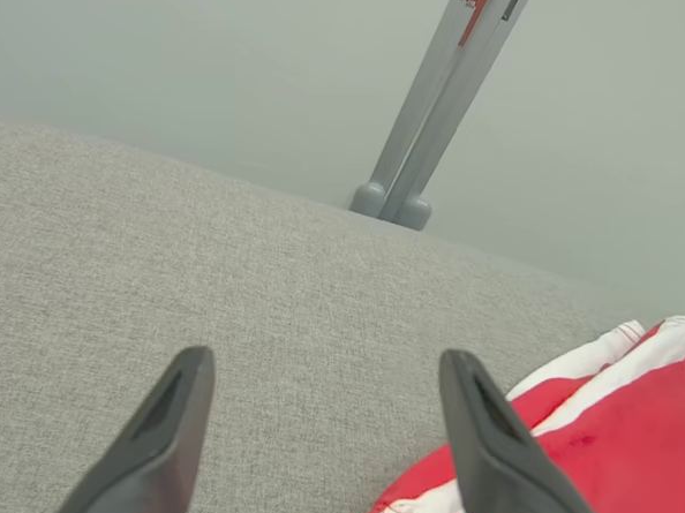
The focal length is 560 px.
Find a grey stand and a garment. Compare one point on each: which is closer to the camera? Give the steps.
Grey stand: at (448, 78), depth ≈ 63.9 cm
Garment: at (678, 505), depth ≈ 26.4 cm
Depths: 26.4 < 63.9
Closer to the camera: garment
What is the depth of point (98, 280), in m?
0.273
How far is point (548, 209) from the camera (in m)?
0.759
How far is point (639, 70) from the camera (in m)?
0.630
